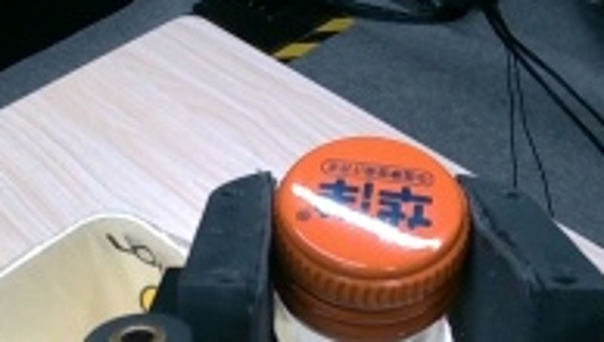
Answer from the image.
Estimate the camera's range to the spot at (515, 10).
1.96 metres
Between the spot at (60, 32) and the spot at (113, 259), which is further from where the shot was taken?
The spot at (60, 32)
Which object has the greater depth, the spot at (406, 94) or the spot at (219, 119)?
The spot at (406, 94)
